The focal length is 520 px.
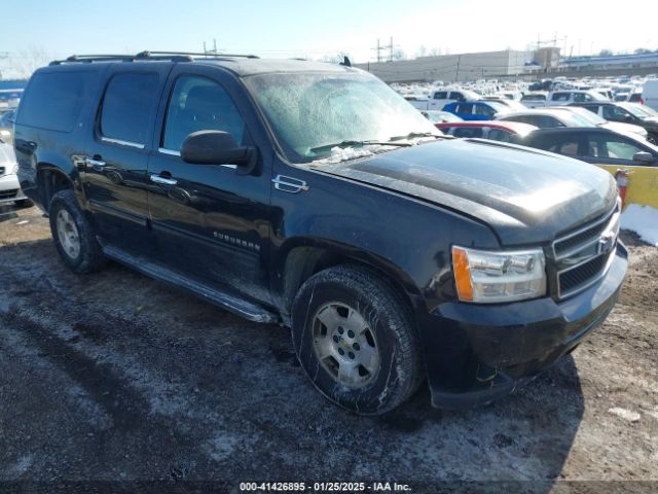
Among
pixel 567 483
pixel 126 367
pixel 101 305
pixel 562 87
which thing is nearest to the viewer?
pixel 567 483

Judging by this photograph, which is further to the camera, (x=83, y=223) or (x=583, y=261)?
(x=83, y=223)

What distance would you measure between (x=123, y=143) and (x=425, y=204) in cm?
275

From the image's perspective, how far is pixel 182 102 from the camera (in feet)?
12.5

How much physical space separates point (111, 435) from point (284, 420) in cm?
95

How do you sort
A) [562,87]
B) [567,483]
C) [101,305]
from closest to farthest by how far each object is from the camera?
1. [567,483]
2. [101,305]
3. [562,87]

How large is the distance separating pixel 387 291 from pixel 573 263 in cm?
95

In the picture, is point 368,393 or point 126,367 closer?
point 368,393

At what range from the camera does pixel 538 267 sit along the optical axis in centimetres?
246

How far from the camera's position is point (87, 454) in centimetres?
275

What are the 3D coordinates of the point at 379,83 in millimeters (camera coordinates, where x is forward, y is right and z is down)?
(4305, 419, -1342)

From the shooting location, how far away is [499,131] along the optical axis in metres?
9.61

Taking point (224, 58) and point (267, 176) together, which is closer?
point (267, 176)

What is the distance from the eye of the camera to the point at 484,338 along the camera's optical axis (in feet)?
7.95

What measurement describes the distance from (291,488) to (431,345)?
3.16ft

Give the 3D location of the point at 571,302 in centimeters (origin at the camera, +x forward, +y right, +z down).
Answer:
(261, 121, 27)

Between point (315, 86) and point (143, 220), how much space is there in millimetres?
1706

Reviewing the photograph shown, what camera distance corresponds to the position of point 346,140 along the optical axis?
346 cm

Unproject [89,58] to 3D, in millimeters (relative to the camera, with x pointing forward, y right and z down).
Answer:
(5148, -2355, -1859)

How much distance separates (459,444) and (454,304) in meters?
0.85

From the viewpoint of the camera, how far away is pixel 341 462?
2.67 meters

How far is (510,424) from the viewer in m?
2.92

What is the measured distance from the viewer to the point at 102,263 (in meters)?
5.19
